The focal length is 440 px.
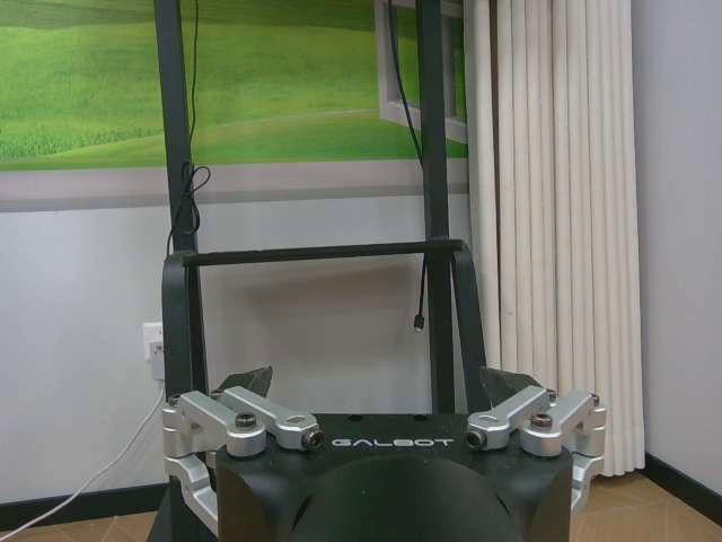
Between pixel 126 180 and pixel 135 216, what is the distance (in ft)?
0.258

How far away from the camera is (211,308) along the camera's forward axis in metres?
0.995

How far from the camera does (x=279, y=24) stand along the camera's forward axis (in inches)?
38.10

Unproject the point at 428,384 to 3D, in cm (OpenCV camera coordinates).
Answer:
(17.3, 26.5, 109.3)

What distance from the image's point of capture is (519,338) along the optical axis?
0.967m

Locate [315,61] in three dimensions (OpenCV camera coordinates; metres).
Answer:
(-0.095, -0.484, 0.987)

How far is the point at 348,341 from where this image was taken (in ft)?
3.449

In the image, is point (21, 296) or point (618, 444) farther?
point (618, 444)

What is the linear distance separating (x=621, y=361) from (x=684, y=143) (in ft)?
1.585

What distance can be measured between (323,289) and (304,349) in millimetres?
147

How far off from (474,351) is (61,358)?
0.871 m

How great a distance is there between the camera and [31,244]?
3.032 ft

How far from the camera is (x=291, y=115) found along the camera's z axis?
98.8 centimetres

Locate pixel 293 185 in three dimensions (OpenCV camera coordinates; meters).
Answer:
(-0.145, -0.207, 1.002)

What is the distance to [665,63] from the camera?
0.920 meters

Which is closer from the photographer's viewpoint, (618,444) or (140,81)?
(140,81)

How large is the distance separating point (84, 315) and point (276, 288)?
0.418 metres

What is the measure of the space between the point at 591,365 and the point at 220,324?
846 millimetres

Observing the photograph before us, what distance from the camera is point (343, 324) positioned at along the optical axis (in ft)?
3.432

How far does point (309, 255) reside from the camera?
0.732m
